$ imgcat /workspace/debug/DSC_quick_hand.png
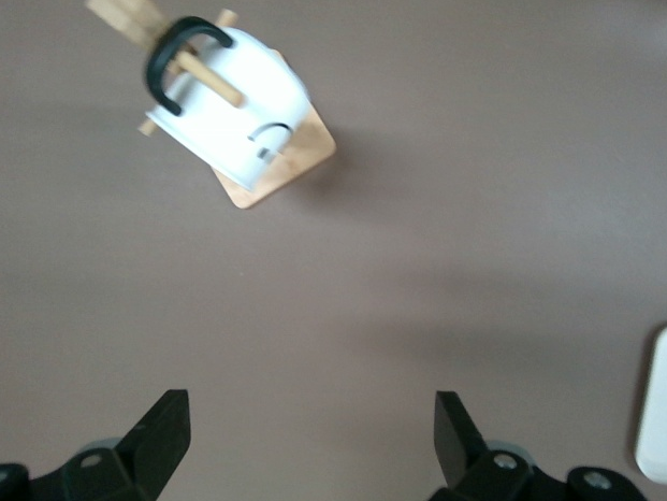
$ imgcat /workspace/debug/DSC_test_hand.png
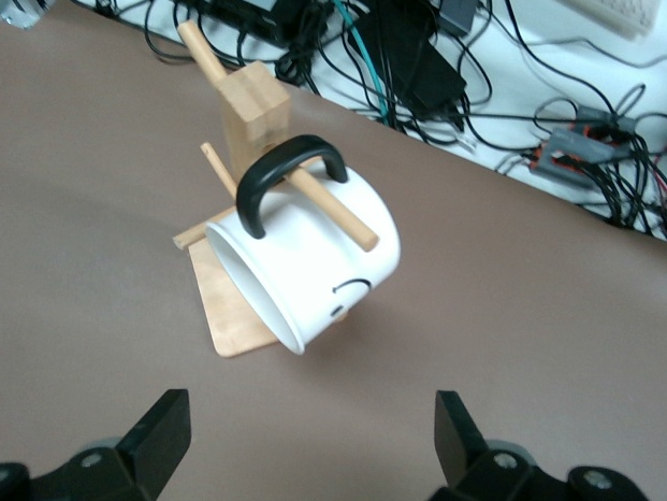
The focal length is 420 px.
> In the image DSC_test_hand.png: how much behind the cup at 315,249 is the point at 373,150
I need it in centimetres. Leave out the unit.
36.1
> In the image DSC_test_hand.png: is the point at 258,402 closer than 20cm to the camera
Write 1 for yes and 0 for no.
0
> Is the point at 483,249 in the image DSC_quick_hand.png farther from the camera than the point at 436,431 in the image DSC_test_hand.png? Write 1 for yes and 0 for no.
1
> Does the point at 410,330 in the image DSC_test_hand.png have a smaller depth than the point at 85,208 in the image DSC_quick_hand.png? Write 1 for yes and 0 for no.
1
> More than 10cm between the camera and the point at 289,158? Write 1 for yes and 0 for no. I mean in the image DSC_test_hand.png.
1
